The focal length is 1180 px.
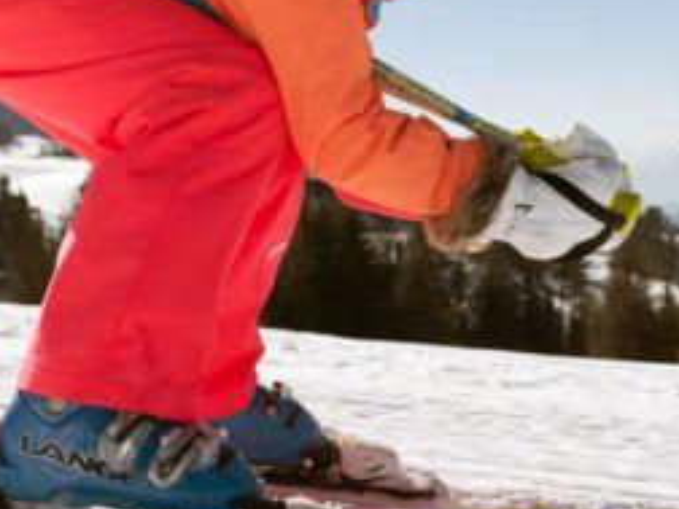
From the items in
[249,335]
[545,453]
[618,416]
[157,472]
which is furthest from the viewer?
[618,416]

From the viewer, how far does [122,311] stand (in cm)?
249

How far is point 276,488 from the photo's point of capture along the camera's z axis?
3.43 m

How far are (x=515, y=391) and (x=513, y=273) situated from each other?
163ft

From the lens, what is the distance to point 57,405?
2.53 m

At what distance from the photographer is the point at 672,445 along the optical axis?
5.30 m

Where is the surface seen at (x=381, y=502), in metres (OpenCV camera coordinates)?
(0.12, 0.70, 3.43)

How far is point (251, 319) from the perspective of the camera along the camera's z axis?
319 cm

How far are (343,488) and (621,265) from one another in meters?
57.9

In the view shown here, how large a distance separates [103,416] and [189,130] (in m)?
0.63

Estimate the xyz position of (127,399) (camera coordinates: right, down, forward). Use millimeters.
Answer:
(-439, 299, 2513)

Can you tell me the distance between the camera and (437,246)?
273 centimetres

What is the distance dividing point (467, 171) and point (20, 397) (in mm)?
1099

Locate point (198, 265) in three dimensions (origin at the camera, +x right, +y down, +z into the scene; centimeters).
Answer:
(-30, 2, 253)

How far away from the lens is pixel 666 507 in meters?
3.61

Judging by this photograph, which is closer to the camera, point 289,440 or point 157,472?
point 157,472

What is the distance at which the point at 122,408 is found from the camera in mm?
2515

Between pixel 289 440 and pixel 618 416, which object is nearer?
pixel 289 440

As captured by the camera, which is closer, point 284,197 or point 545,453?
point 284,197

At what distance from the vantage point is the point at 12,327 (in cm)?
1021

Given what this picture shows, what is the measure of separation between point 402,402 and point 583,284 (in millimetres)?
70017

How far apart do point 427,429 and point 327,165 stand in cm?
290

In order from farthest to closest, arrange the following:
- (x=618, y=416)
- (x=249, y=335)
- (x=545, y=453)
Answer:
(x=618, y=416) → (x=545, y=453) → (x=249, y=335)
